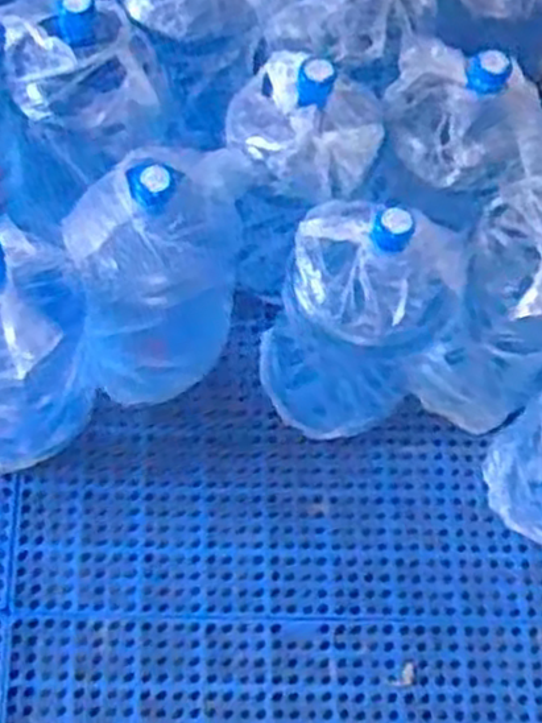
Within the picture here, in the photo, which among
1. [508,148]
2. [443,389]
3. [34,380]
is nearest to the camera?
[34,380]

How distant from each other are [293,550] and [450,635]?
305mm

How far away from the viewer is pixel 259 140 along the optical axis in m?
1.555

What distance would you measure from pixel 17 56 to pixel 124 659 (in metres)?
1.012

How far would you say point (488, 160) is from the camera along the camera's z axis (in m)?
1.546

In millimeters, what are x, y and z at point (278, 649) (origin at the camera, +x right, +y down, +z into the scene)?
(15, 495, 1591)

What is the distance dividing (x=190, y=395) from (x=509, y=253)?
0.592 m

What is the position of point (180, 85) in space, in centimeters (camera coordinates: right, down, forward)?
(-17.1, -50.8, 179.3)

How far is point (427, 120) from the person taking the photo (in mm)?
1599

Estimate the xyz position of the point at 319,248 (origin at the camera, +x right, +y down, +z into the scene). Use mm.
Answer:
(71, -168, 1465)

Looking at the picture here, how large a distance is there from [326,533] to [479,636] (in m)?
0.313

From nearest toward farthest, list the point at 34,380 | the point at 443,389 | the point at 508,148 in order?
the point at 34,380, the point at 508,148, the point at 443,389

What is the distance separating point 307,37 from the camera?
167.8 cm

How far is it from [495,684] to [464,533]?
0.261 meters

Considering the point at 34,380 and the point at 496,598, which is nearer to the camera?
the point at 34,380

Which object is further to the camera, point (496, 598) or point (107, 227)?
point (496, 598)

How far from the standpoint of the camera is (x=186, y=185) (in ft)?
4.611

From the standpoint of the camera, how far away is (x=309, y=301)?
1.474 m

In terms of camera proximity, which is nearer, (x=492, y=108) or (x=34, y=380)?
(x=34, y=380)

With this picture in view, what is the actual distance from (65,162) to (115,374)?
369 millimetres

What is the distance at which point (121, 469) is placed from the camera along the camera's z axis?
5.541ft

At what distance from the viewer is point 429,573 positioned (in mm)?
1675

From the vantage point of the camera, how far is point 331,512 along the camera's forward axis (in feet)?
5.579
